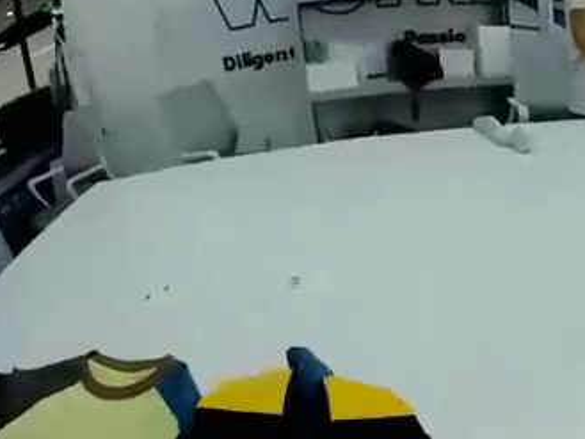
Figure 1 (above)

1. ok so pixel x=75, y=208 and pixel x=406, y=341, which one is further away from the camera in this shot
pixel x=75, y=208
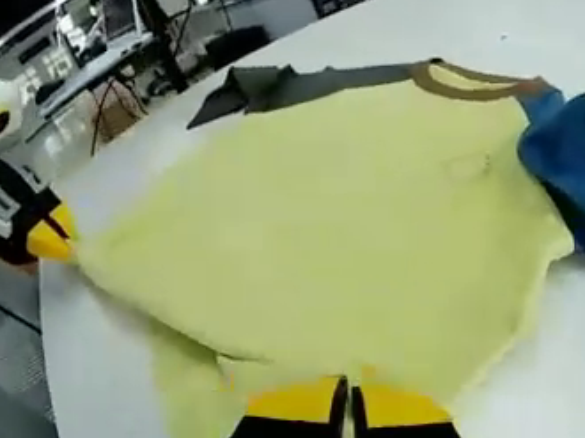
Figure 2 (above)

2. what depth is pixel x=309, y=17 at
around 200.4 centimetres
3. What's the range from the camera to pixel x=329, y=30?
around 65.1 centimetres
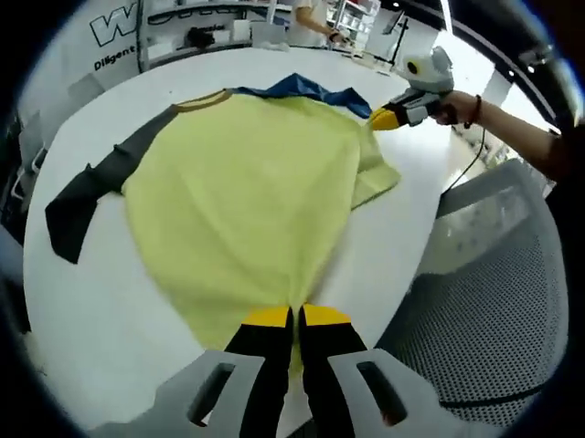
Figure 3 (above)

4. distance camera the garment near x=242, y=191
around 19.1 centimetres
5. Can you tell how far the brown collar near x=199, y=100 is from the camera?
around 29.1 centimetres
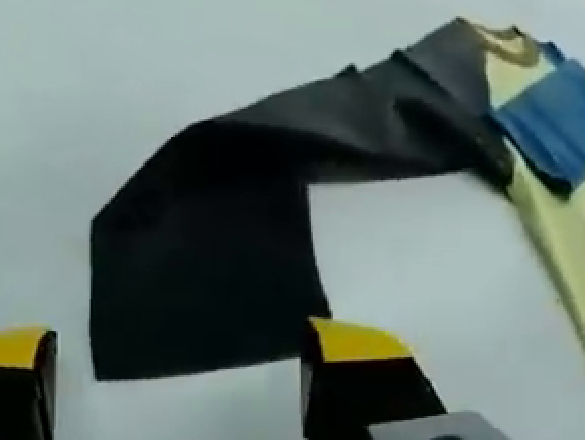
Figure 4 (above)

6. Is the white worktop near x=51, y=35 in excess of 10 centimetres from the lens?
yes
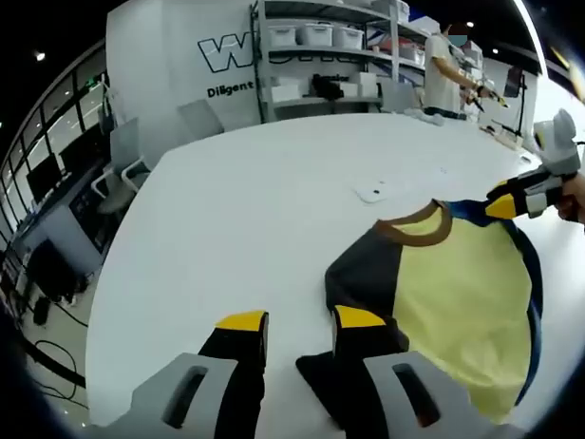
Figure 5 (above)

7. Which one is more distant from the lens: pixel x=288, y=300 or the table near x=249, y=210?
the table near x=249, y=210
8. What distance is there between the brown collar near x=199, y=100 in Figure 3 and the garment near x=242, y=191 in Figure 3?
around 26.2 centimetres
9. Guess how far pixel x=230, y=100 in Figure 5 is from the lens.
around 193.3 centimetres
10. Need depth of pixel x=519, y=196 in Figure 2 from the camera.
around 18.3 centimetres
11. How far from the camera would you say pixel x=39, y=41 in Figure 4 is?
around 21.4 centimetres
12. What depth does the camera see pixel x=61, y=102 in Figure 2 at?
around 58.6 centimetres
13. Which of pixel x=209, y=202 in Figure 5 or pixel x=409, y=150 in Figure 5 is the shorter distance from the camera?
pixel x=209, y=202 in Figure 5
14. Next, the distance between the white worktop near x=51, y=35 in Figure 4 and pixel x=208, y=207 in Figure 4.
around 16.2 centimetres
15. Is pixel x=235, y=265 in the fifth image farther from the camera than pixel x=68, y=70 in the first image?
no
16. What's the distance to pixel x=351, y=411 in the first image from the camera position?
around 8.4 centimetres
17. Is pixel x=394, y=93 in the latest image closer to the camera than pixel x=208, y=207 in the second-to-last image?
no
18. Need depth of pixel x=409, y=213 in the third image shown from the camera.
around 22.1 centimetres
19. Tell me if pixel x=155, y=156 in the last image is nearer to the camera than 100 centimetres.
no
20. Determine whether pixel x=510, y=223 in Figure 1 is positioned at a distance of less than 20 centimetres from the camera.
no
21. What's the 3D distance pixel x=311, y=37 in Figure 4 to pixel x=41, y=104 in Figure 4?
around 19.5 centimetres
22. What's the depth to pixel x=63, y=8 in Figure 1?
around 200.6 centimetres
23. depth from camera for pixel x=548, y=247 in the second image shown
around 14.1 centimetres
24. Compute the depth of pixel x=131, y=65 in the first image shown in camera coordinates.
around 226.3 centimetres
